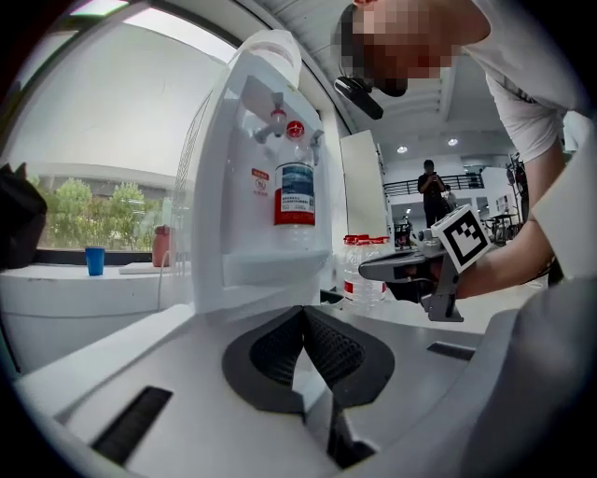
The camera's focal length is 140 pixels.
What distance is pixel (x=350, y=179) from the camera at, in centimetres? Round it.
151 centimetres
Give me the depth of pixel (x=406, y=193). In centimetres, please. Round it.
552 centimetres
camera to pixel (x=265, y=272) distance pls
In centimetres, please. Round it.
15 centimetres
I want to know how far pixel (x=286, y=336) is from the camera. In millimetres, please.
81 millimetres
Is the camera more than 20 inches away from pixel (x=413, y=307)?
yes
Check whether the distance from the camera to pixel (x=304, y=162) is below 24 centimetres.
yes
